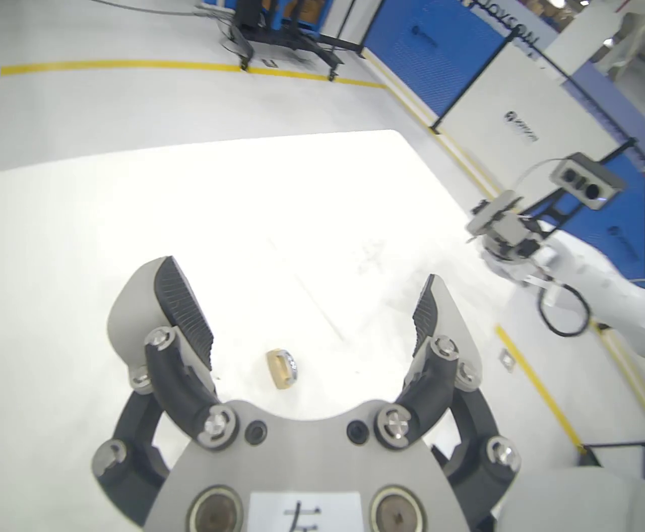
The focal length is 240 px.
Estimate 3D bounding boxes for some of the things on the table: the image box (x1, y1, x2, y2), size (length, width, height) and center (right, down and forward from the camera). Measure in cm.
1. small yellow block: [267, 349, 297, 389], [4.3, 1.3, 6.3], [-4.8, 11.7, 27.0] cm

